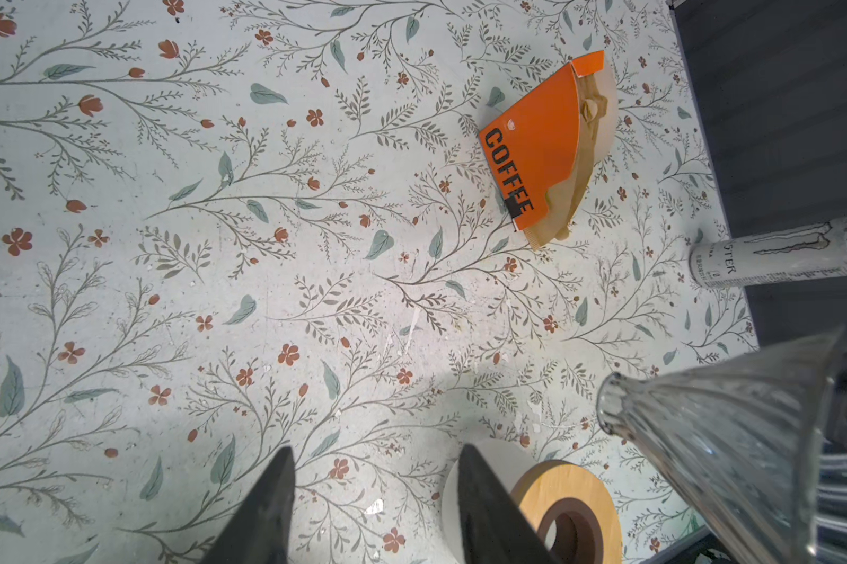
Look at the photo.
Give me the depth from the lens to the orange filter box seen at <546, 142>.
Approx. 329 millimetres.
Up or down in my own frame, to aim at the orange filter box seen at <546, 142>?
Up.
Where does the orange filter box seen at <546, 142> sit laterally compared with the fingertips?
Right 162 millimetres.
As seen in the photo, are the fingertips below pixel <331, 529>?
No.
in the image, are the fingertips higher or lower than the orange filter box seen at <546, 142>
Lower.
